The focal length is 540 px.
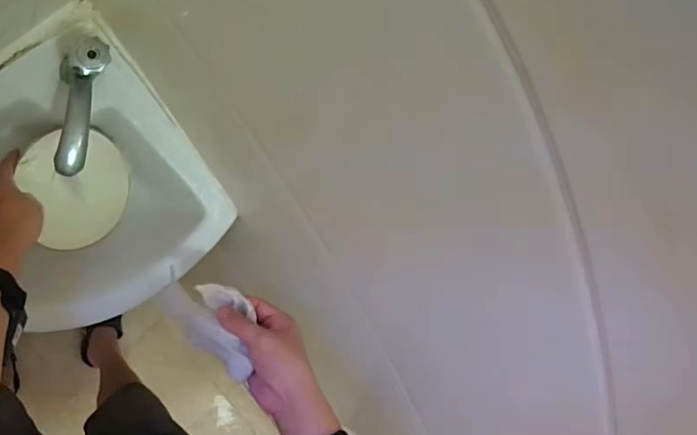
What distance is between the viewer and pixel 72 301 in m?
0.543

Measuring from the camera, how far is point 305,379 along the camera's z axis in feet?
1.632

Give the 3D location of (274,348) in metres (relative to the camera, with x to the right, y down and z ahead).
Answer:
(-0.071, 0.126, 0.507)

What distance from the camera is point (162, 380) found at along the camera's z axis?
1.216 metres

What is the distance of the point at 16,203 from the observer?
1.603 feet

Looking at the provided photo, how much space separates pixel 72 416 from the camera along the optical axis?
1084 mm

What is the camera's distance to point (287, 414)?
0.492 metres

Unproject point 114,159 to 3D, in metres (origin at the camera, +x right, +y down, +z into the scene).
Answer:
(-0.273, -0.077, 0.600)

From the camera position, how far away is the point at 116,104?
55.0cm

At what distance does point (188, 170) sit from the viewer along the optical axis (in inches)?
24.05

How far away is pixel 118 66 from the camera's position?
1.801ft
